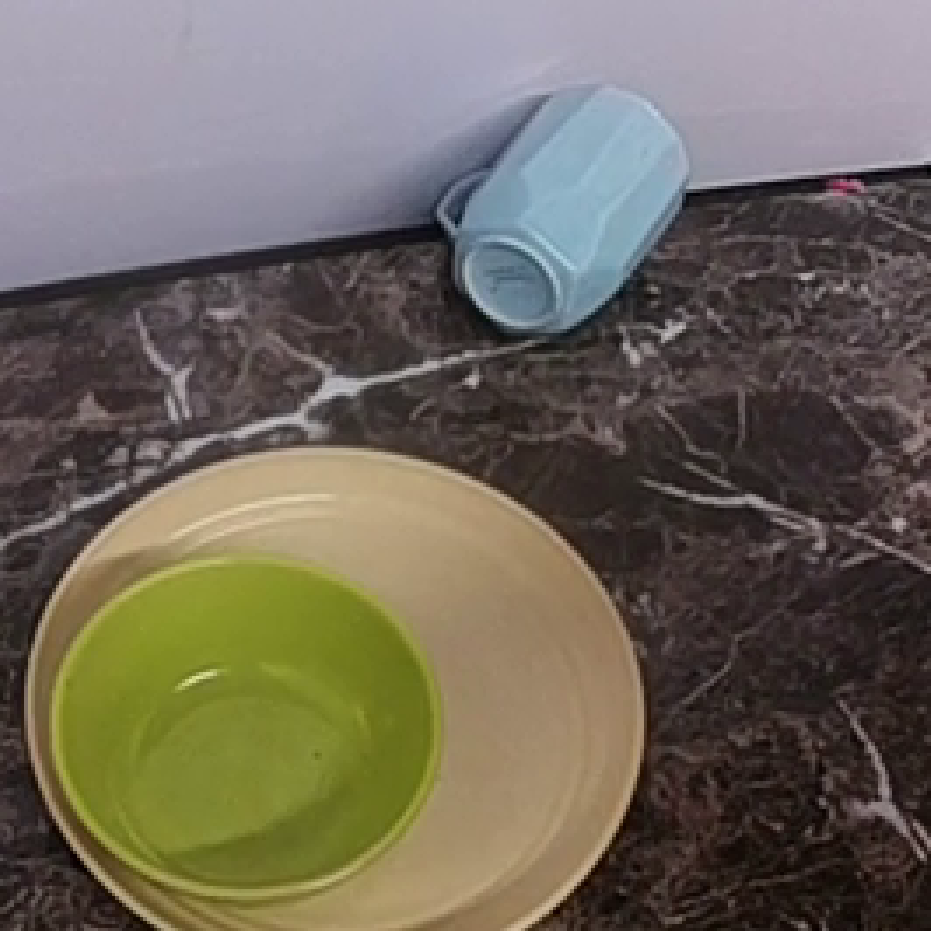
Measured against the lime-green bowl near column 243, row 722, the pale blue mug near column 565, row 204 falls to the right in the image.
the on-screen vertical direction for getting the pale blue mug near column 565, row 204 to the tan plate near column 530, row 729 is down
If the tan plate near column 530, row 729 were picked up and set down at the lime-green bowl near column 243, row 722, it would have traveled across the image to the left.
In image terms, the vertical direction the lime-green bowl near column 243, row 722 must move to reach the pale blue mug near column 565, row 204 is up.
